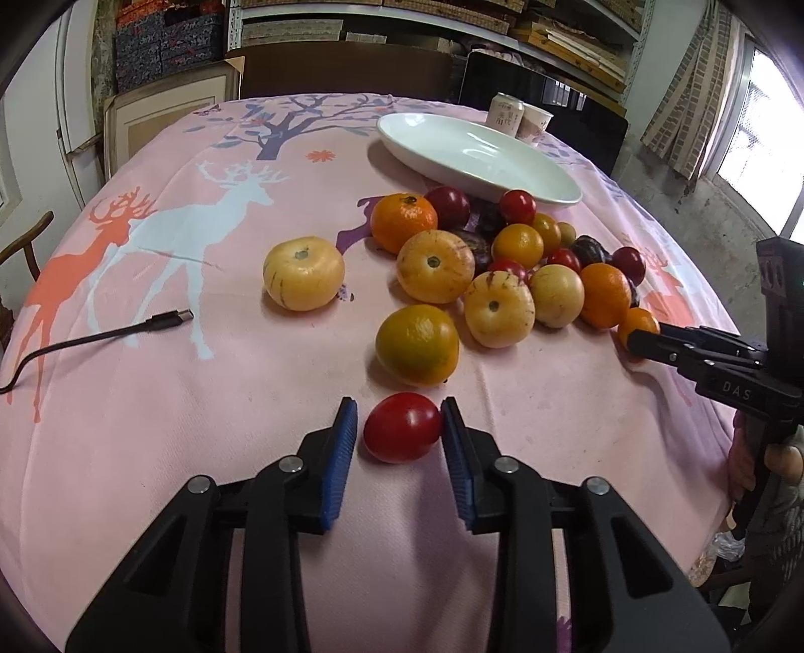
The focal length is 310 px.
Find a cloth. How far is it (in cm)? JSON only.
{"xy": [155, 248], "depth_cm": 16.7}
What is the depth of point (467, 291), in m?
0.164
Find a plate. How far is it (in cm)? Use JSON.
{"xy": [465, 155], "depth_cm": 34.9}
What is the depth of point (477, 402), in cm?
14.6
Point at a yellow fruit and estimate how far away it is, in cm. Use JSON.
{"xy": [302, 270], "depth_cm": 14.3}
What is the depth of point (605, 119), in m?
1.012
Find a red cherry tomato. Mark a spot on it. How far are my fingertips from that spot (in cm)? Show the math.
Where the fingertips would meet: pixel (396, 411), depth ≈ 13.1 cm
Red cherry tomato: pixel (403, 425), depth ≈ 10.6 cm
Ahead = object depth − fingertip depth = 10.6 − 13.1 = -2.5 cm
Right of the fingertips ≈ 0.2 cm
Down from the fingertips ≈ -0.1 cm
Distance = √(ahead² + right² + down²) = √((-2.5)² + 0.2² + (-0.1)²) = 2.5 cm
